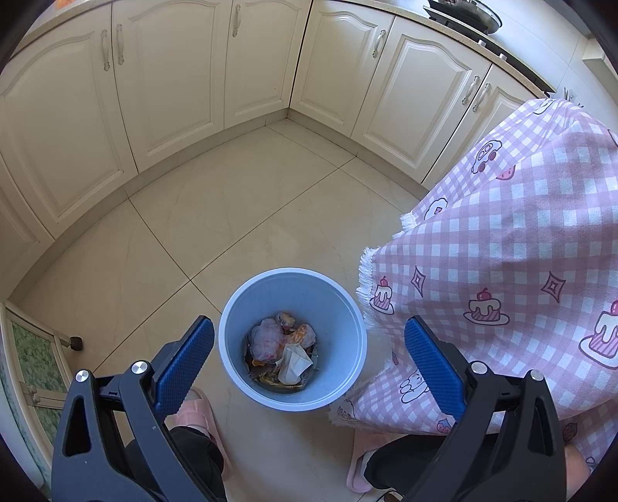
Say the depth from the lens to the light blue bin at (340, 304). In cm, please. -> 42.2 centimeters
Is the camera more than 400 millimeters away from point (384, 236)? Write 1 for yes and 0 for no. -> 1
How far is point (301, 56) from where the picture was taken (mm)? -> 889 millimeters
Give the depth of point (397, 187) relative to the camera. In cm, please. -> 106.4 centimeters
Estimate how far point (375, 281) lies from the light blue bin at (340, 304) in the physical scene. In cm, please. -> 11.6 centimeters
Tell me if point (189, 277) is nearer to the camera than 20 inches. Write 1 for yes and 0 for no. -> 0
